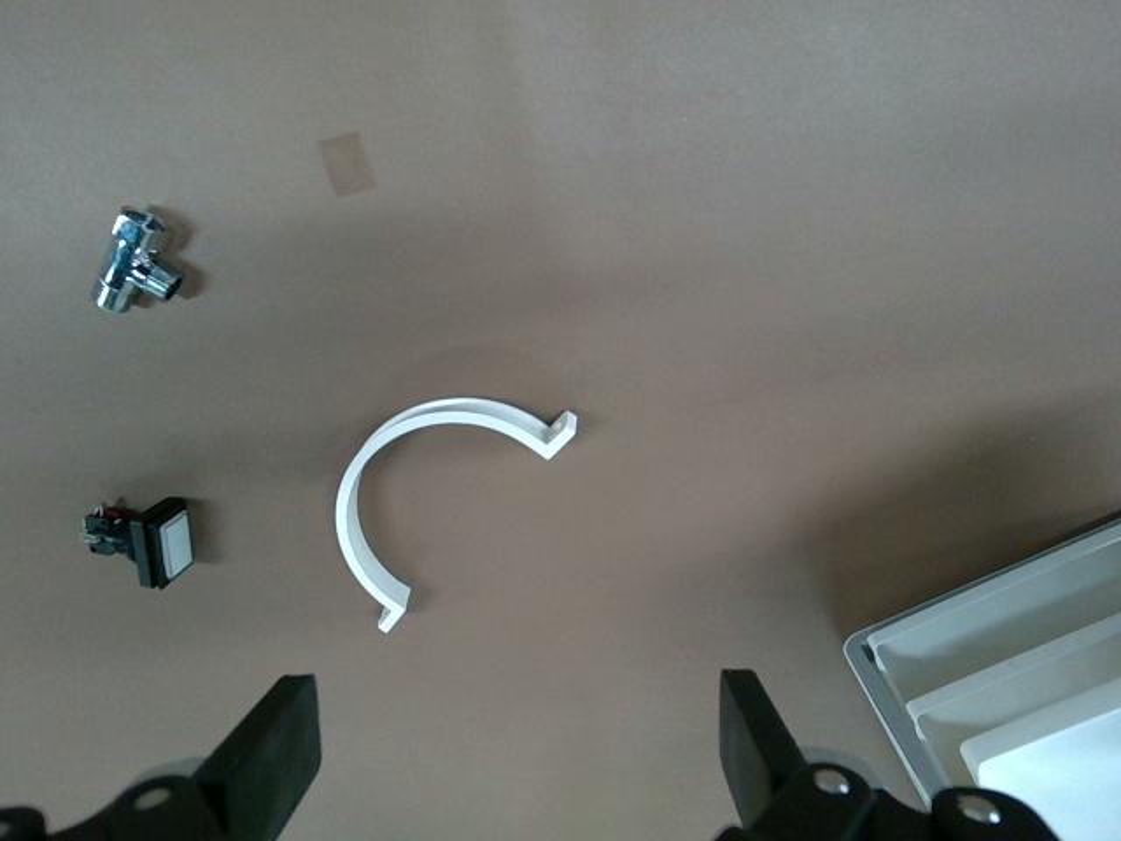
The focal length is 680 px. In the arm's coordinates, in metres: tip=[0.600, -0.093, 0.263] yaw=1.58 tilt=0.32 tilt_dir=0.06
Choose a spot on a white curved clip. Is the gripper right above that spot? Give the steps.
White curved clip: at (547, 438)
Going straight down, the gripper lands at: (539, 354)
Offset right in the image ≈ 0.003 m
Offset up in the image ≈ -0.049 m
Image right, in the arm's axes = (cos(yaw), sin(yaw)) = (cos(1.58), sin(1.58)) = (-0.009, 1.000)
Image up, in the arm's axes = (-sin(yaw), cos(yaw)) = (-1.000, -0.009)
Move = offset right × image right + offset up × image up = 0.003 × (-0.009, 1.000) + (-0.049) × (-1.000, -0.009) = (0.049, 0.003) m
New position = tip + move = (0.600, -0.093) + (0.049, 0.003) = (0.649, -0.090) m
Distance to move = √(0.049² + 0.003²) = 0.049 m
Lined up (within 0.02 m)? 0.049 ≥ 0.02, so no
